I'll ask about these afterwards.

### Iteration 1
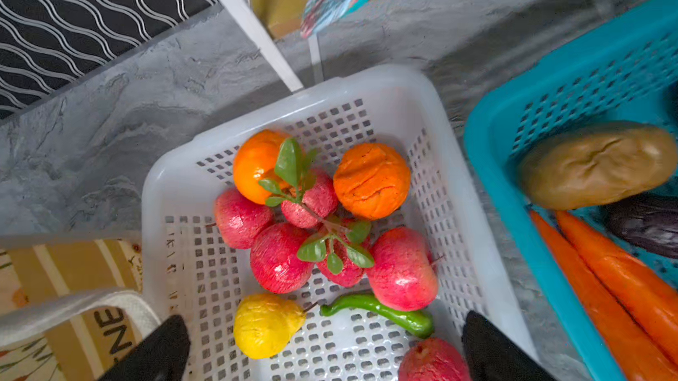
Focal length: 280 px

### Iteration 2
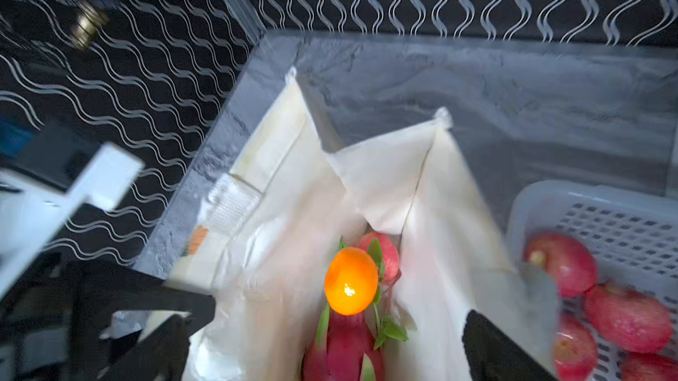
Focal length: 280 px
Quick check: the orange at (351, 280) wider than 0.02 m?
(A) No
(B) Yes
B
